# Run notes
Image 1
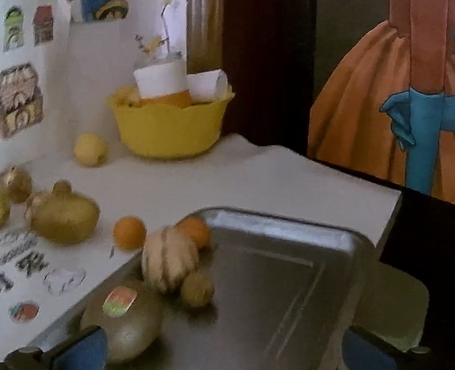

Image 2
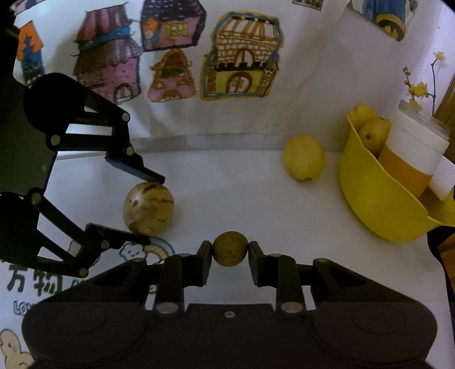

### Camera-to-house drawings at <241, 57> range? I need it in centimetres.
18.4 cm

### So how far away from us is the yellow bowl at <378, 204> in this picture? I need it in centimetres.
19.3 cm

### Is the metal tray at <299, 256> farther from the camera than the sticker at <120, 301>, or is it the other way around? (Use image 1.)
the metal tray

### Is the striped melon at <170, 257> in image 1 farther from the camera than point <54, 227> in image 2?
yes

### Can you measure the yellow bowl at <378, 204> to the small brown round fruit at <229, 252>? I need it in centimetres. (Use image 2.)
17.5 cm

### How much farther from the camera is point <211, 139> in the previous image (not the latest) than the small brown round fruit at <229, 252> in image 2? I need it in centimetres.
44.5 cm

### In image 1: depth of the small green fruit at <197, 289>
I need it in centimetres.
27.4 cm

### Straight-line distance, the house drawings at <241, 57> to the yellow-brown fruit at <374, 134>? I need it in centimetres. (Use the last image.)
19.8 cm

